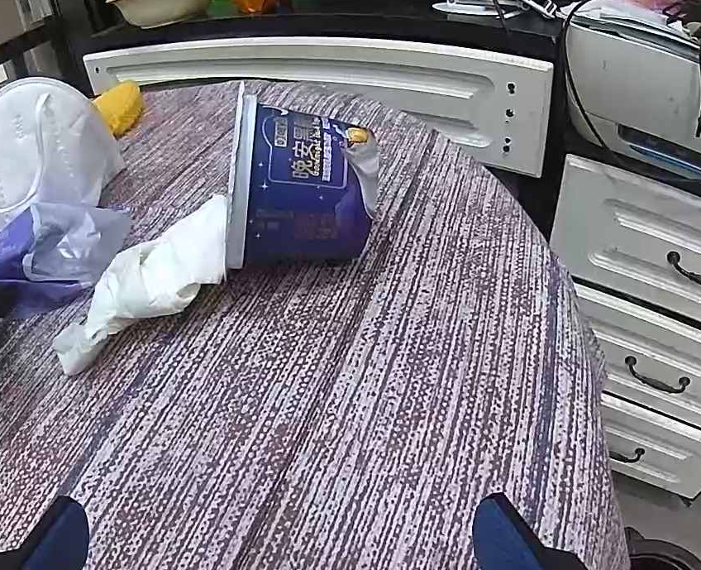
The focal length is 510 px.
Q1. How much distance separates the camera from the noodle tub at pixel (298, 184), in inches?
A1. 7.9 in.

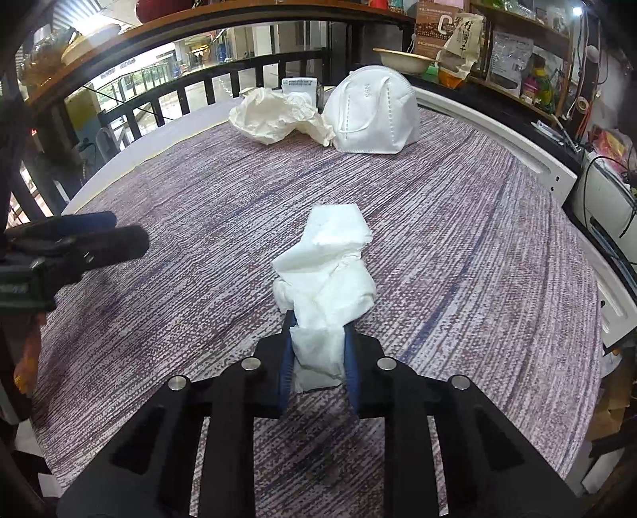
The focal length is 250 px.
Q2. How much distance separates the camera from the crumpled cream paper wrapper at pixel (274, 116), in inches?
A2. 9.3 in.

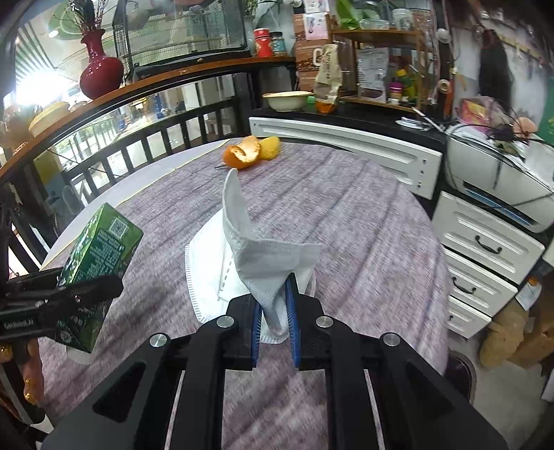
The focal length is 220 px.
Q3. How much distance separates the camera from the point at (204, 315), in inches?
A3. 5.5 in.

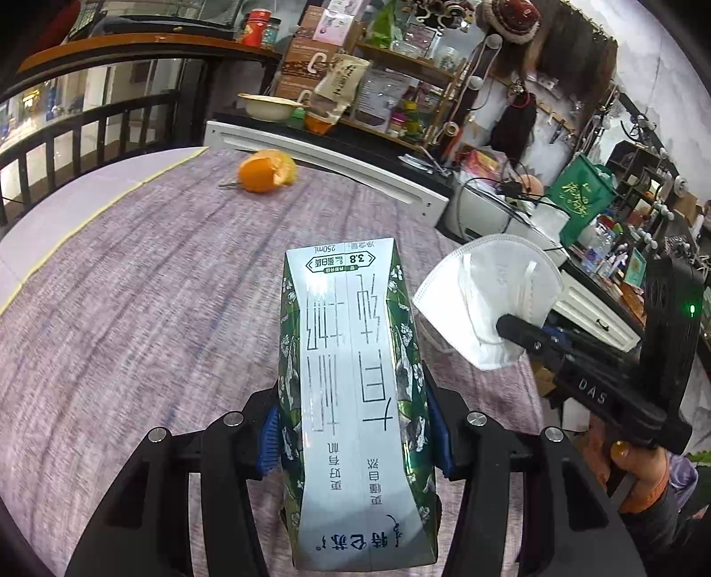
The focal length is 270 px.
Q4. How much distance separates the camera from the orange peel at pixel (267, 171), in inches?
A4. 13.3 in.

